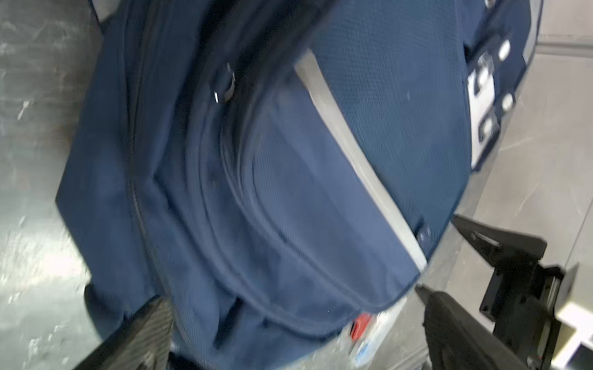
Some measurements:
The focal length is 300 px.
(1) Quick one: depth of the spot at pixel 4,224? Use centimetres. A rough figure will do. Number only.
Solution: 16
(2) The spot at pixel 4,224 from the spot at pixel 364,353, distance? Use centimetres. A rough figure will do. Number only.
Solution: 52
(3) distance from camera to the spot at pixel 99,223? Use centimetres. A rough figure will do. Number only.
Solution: 14
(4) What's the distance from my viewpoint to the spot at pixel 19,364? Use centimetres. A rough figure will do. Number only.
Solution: 20
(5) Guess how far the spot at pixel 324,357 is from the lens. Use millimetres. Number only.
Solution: 449
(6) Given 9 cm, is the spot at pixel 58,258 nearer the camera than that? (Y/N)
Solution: N
